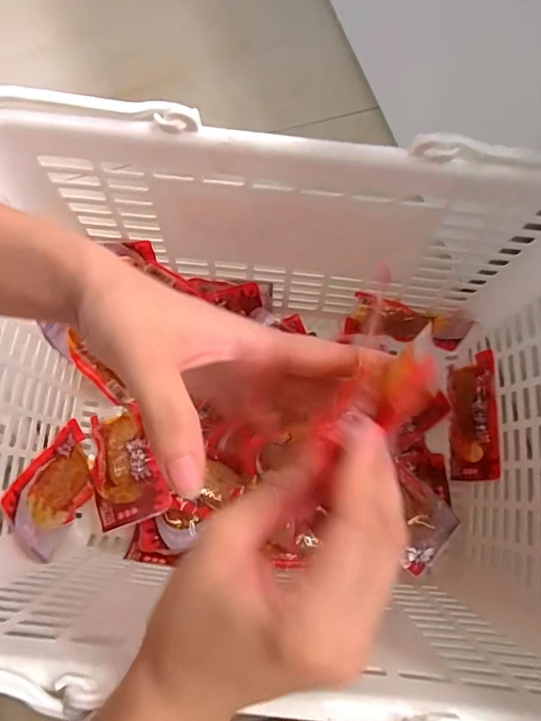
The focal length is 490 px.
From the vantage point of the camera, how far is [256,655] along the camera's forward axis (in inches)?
6.55

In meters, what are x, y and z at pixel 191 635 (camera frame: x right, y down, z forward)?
(-0.029, 0.102, 0.183)

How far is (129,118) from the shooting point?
29.8 centimetres

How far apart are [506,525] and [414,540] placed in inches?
3.08

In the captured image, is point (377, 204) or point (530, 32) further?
point (530, 32)

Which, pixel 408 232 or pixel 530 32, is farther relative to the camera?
pixel 530 32

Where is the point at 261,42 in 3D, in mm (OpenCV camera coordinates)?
(-11, -397, 617)

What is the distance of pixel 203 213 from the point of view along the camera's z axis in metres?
0.365

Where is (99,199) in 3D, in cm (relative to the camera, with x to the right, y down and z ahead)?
(-12.5, -11.7, 36.1)

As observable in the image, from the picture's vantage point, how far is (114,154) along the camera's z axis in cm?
32.0

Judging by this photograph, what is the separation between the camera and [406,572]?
428 millimetres

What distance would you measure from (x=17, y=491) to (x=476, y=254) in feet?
1.270

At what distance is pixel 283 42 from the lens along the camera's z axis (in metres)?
0.624

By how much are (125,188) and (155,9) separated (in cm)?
40.1

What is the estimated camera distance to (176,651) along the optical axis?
0.184 meters

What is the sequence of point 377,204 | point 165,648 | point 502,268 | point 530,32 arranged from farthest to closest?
1. point 530,32
2. point 502,268
3. point 377,204
4. point 165,648

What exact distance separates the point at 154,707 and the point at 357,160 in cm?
29.5

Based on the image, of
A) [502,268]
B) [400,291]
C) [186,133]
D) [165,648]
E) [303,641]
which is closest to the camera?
[303,641]

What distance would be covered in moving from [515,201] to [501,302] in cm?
13.0

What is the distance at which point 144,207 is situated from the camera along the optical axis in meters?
0.366

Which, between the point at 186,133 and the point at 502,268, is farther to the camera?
the point at 502,268

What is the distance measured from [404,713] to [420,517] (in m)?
0.226

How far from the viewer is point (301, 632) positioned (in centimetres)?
16.1
